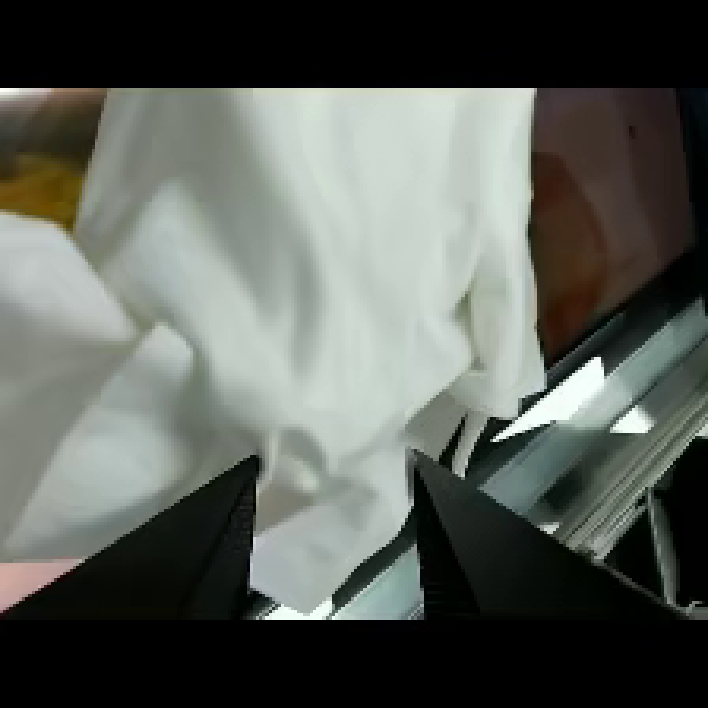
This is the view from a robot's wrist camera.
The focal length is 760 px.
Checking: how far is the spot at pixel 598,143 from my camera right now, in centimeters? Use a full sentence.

The estimated depth of the spot at pixel 598,143 from the camera is 54.7 cm.

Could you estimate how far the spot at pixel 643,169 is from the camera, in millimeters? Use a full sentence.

The spot at pixel 643,169 appears at a camera distance of 588 mm.

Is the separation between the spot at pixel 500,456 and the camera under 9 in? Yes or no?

No.

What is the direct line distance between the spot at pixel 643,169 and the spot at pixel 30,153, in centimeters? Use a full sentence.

A straight line from the spot at pixel 643,169 to the spot at pixel 30,153 would be 47.3 cm long.

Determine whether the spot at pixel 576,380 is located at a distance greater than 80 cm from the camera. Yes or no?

No.

